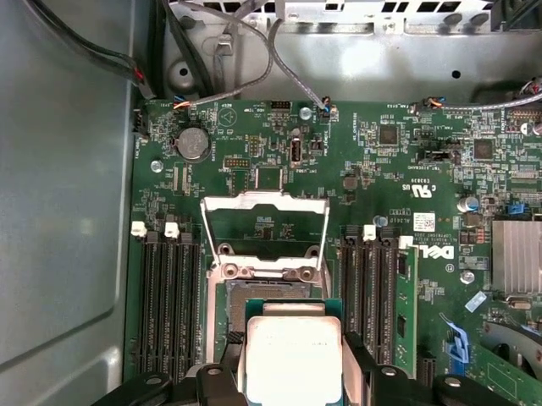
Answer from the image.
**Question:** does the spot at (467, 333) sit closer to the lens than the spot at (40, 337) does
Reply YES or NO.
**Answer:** NO

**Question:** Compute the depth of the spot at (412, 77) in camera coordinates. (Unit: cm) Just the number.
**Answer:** 22.5

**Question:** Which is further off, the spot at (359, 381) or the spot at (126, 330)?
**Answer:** spot at (126, 330)

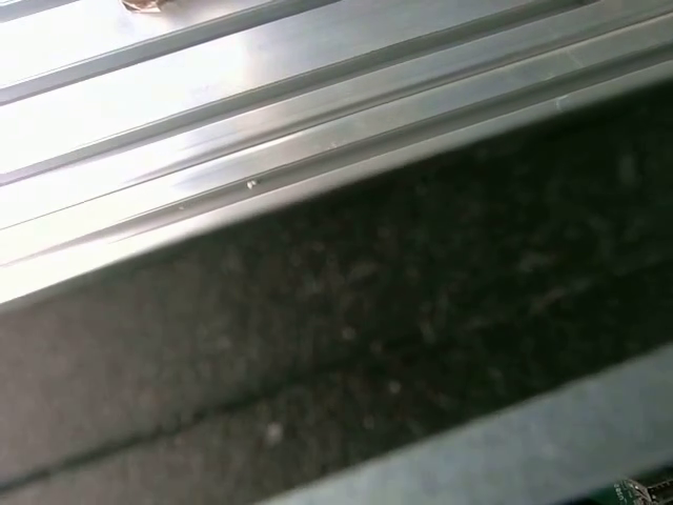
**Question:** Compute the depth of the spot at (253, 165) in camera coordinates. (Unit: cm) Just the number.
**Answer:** 19.5

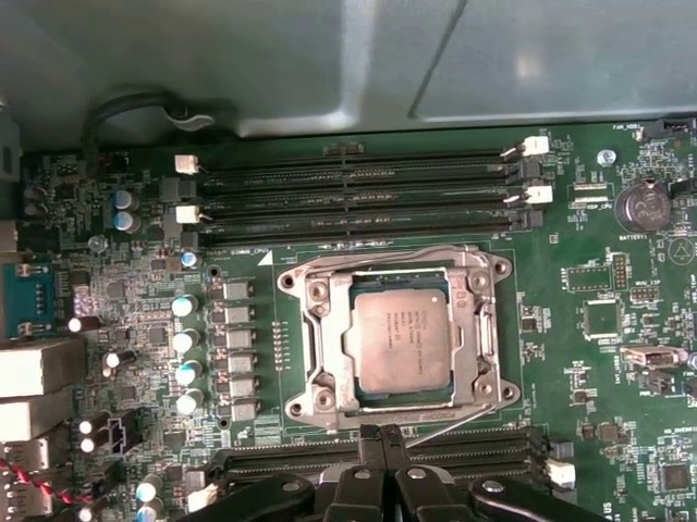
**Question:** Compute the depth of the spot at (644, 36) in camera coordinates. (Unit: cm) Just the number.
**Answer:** 12.5

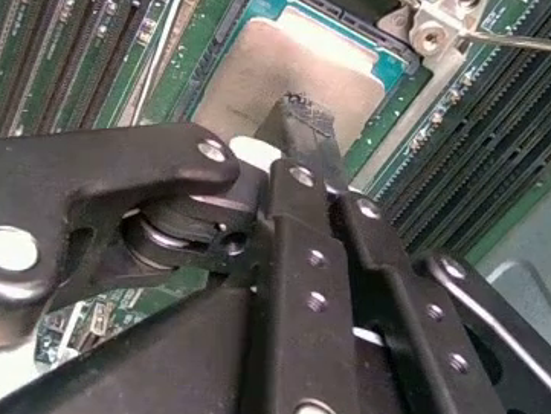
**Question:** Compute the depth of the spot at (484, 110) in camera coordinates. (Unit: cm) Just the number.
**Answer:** 17.3

